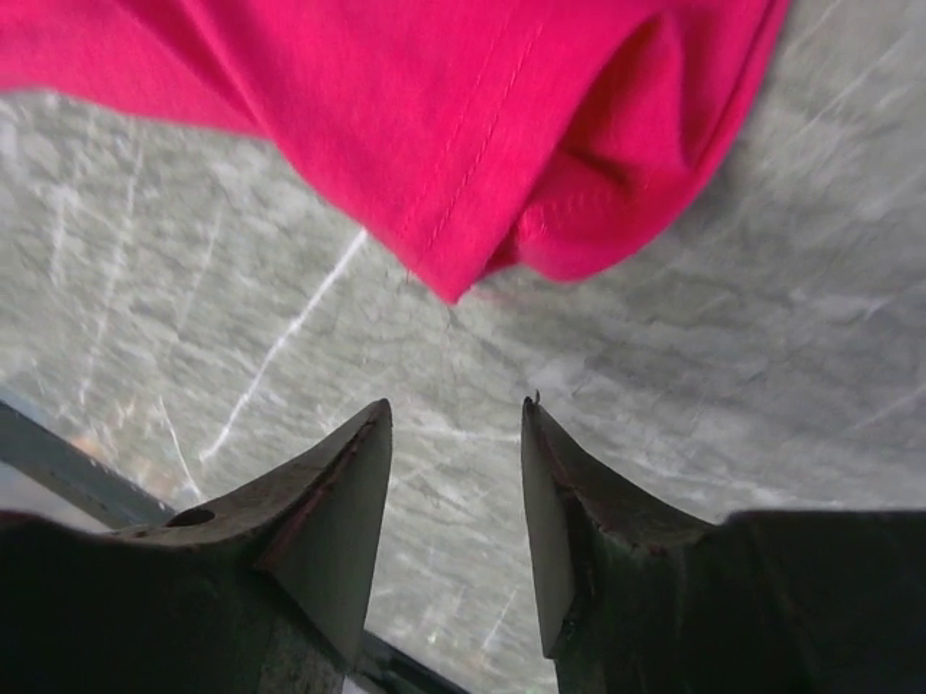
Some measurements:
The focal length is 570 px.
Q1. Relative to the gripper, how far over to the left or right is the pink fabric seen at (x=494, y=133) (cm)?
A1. 1 centimetre right, roughly.

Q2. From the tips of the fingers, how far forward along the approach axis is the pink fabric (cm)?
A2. 2 centimetres.

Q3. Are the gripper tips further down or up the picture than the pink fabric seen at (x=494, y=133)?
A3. In the picture, the gripper tips appear further down.

